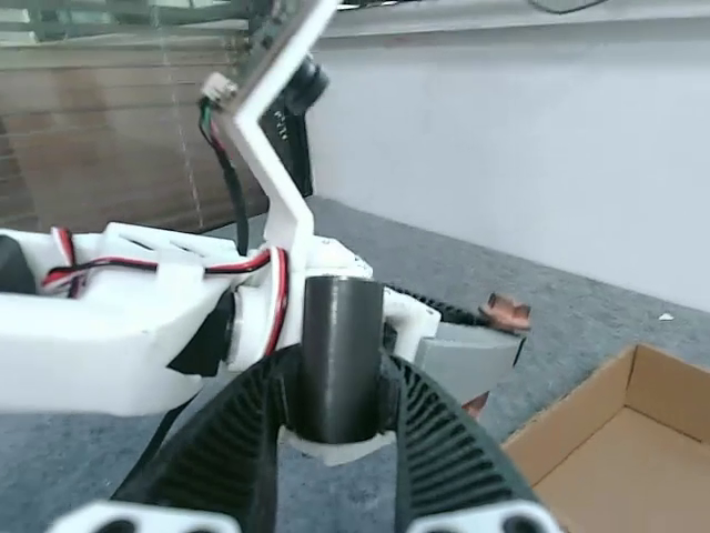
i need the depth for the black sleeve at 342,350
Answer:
about 113mm
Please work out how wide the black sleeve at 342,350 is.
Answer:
about 18mm
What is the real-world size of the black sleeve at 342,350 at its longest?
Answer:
about 37mm
